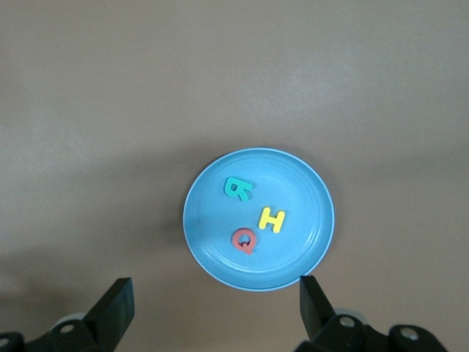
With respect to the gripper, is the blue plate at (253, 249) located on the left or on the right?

I'm going with right.

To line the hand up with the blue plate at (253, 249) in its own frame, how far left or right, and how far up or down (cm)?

Go 3.7 cm to the right and 6.7 cm down.

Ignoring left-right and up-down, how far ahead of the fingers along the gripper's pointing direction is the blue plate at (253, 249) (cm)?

22.4 cm from the fingertips.

